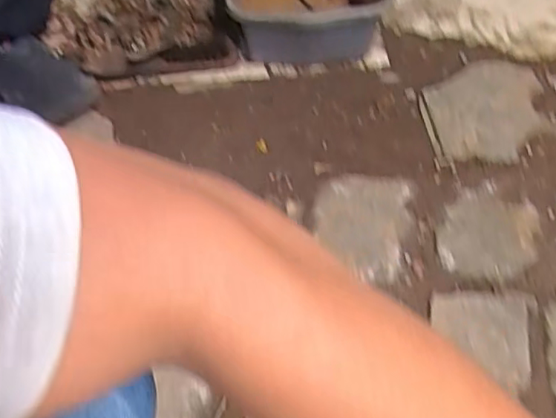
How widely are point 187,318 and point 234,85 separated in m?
0.825

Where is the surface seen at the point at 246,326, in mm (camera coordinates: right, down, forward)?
(-9, 31, 161)

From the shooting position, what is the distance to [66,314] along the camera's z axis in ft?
0.435

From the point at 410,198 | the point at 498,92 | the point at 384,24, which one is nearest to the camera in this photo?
the point at 410,198

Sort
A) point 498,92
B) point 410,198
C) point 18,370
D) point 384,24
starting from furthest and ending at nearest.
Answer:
point 384,24, point 498,92, point 410,198, point 18,370

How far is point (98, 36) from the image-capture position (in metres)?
1.031

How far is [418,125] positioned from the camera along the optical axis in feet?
2.762

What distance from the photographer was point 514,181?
2.482 feet

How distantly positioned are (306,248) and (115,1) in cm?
101.6

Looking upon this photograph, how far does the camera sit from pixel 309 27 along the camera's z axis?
856 millimetres

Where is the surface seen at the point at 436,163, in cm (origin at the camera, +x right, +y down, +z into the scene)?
(21.4, -6.3, 79.3)

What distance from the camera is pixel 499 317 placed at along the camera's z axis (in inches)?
25.23

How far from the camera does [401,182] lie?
77.0cm

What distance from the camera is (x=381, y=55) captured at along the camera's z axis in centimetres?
96.1

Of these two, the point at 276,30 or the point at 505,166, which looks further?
the point at 276,30

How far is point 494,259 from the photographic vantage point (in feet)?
2.252

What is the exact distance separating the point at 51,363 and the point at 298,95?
31.46 inches

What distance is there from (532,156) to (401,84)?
0.763ft

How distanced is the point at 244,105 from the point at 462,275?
423 mm

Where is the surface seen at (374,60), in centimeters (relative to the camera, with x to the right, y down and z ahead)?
(15.9, -24.4, 95.2)

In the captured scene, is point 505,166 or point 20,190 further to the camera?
point 505,166

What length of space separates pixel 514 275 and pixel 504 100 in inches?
11.52

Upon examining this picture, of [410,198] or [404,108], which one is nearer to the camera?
[410,198]
